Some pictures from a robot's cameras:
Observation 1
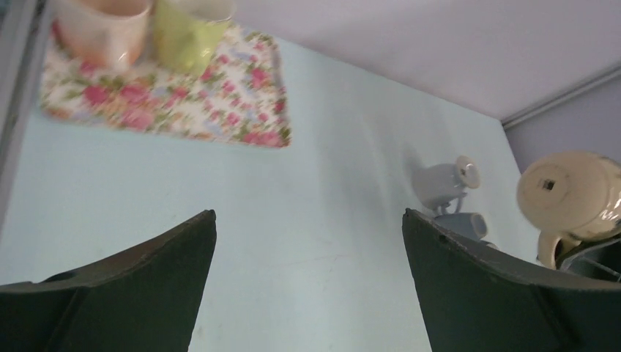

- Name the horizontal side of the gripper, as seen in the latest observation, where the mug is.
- Left
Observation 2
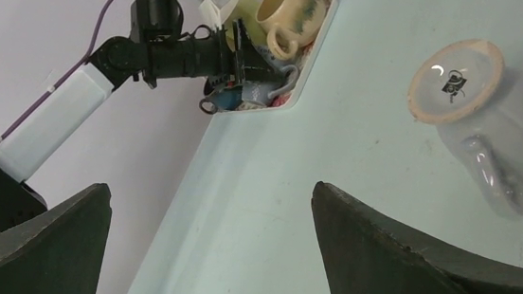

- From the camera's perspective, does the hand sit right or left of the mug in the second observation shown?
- Left
